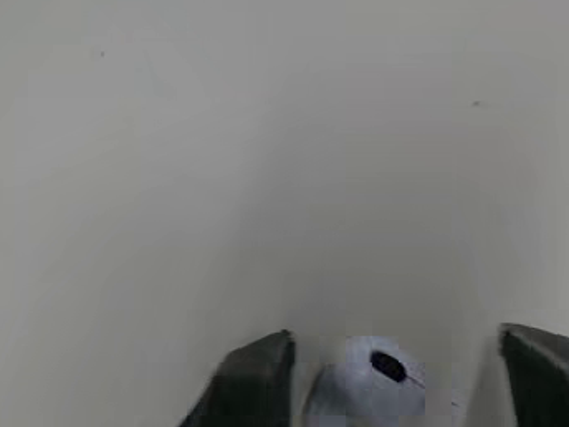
How far away does the spot at (200, 224) sit from the point where this was shot, in centimetres? Tell me briefly.
Approximately 10.7cm.
How much distance separates the camera from the spot at (516, 350), in centimetres? Tell me briefly.
8.4cm.
does the spot at (220, 403) sit closer to the lens than the spot at (288, 287) does
yep
How far is the spot at (171, 323) from me, looking through this camera, in centimetres? Tell me briefly.
About 10.4cm from the camera.
depth from camera for the spot at (564, 260)
[centimetres] Tell me briefly.
Approximately 10.6cm.
Where along the depth axis is the spot at (424, 403), counting from the camera, in centimetres? Tell me briefly.
That's 9.9cm.
How far is the spot at (516, 350) away from the spot at (220, 403), in centimetres? Tell me briefly.
I get 4.1cm.
Distance, the spot at (564, 260) to the spot at (288, 287), in centimetres? Tell me briefly.
~4.7cm
